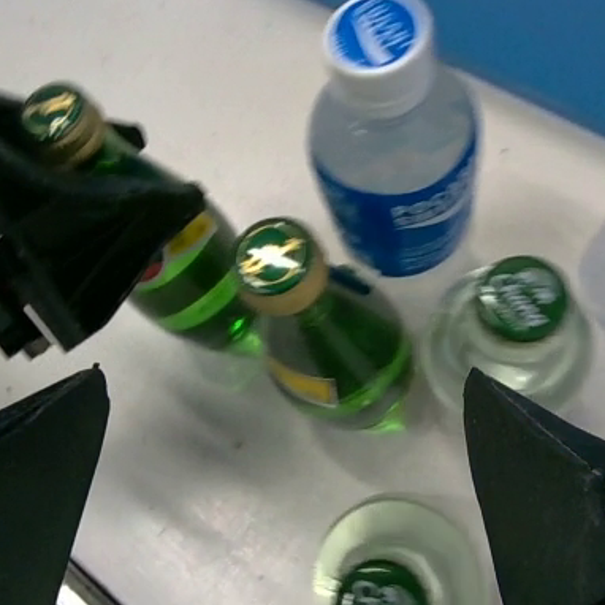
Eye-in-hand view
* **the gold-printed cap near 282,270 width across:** 27mm
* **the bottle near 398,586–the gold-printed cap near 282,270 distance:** 93mm
